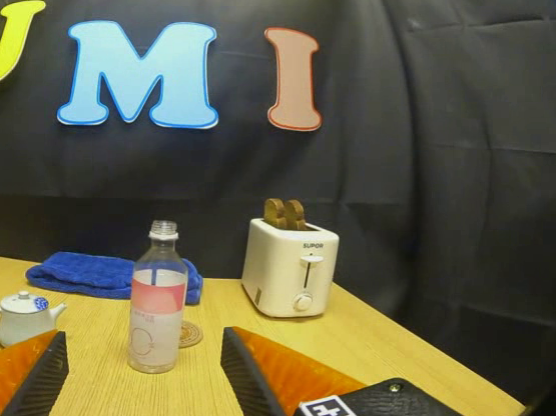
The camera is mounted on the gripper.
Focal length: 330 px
Next, the distance between the point at x=239, y=297 and the point at x=225, y=100.
A) 74.2 centimeters
B) 47.7 centimeters
C) 115.3 centimeters
D) 30.7 centimeters

B

Next, the distance between the point at x=219, y=320 and the point at x=106, y=251.
A) 222.6 centimeters
B) 116.4 centimeters
C) 60.9 centimeters
D) 31.8 centimeters

D

Next, the distance between the point at x=231, y=12 and the point at x=304, y=370.
A) 151.3 centimeters
B) 87.0 centimeters

B

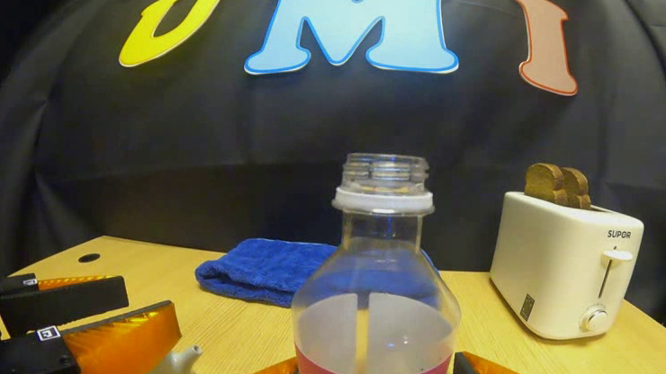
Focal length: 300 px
Next, the distance between the point at x=563, y=218 and the point at x=173, y=291.
A) 24.9 centimeters
B) 6.9 centimeters
C) 13.1 centimeters
D) 47.5 centimeters

D

Next, the distance between the point at x=231, y=367 and the point at x=265, y=339.
A) 5.5 centimeters
B) 1.2 centimeters
C) 2.5 centimeters

A

Next, the distance between the point at x=267, y=53 and the point at x=438, y=52.
A) 49.7 centimeters
B) 9.3 centimeters
C) 16.2 centimeters
D) 28.4 centimeters

D

